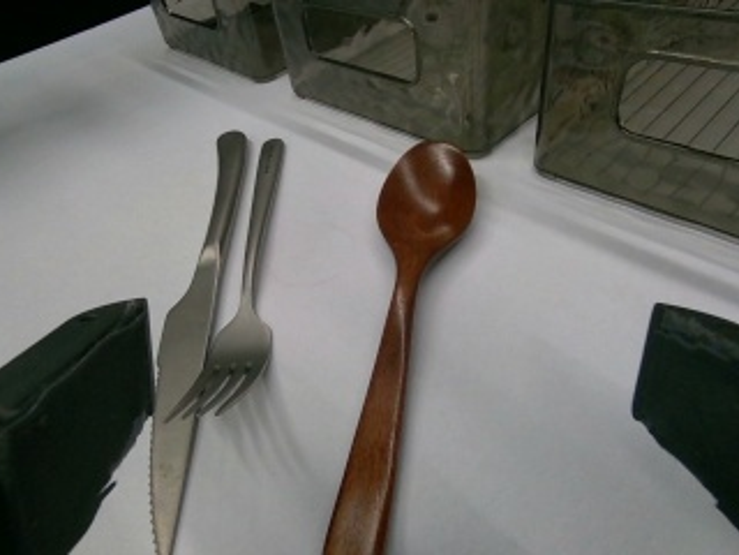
Tell me how far into the scene the spoon handle located at [384, 382] sits, measured from the camera.
(A) 159 millimeters
(B) 347 millimeters
(A)
What distance separates the surface at [333, 213] from the camera?
(A) 121 millimeters
(B) 234 millimeters
(B)
Can you measure the spoon handle located at [384, 382] to the knife located at [190, 324]?
(A) 83 millimeters
(B) 146 millimeters
(A)
How far back from the lens is the surface at [596, 463]?
(A) 281 millimeters
(B) 140 millimeters
(B)
